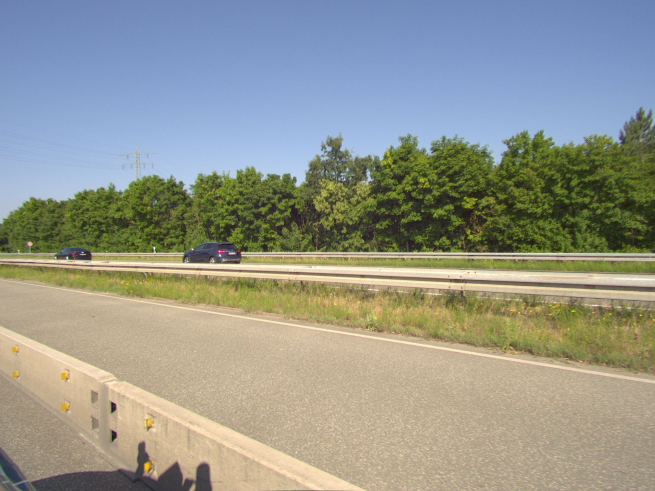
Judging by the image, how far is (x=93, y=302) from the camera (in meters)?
11.0

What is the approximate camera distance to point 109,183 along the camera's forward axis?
56.9 meters

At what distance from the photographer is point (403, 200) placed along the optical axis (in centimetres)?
2738

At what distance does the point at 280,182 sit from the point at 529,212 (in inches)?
831

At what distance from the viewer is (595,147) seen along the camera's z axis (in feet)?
66.7

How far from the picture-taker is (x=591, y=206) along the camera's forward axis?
25366 millimetres

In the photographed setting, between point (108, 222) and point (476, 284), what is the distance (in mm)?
55877

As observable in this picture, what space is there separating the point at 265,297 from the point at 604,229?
868 inches

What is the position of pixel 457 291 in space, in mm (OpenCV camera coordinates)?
(2594, 900, 8313)

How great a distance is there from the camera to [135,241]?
167 feet

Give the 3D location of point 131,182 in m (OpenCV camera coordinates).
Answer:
(-24.47, -7.69, 50.03)

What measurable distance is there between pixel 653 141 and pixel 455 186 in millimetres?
19389

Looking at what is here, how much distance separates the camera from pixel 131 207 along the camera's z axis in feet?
155

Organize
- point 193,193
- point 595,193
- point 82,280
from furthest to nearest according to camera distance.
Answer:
point 193,193
point 595,193
point 82,280

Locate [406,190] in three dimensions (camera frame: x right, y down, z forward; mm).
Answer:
(5398, -3687, 28199)

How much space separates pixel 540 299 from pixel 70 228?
226 ft

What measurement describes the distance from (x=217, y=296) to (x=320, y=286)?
2711 millimetres

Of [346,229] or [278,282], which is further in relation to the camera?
[346,229]

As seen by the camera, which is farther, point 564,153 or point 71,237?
point 71,237

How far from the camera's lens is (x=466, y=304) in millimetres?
7545

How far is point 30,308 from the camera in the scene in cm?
992

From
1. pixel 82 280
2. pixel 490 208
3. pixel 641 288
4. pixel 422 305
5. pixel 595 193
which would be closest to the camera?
pixel 641 288

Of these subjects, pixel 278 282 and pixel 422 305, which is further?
pixel 278 282
